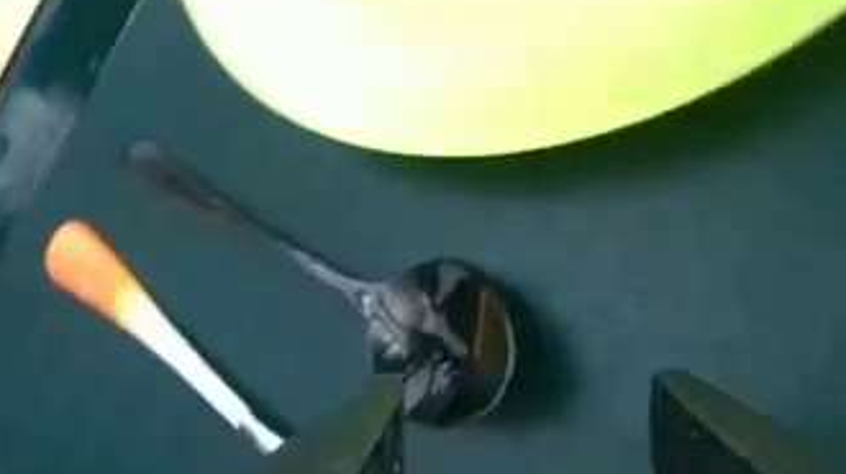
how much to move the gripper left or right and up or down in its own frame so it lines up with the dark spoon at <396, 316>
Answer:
left 25 millimeters / down 23 millimeters
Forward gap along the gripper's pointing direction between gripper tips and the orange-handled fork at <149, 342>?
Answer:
roughly 137 millimeters
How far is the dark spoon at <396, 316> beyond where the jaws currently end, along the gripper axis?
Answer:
roughly 77 millimeters
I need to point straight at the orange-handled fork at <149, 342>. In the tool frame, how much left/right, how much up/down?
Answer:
left 107 millimeters / down 59 millimeters
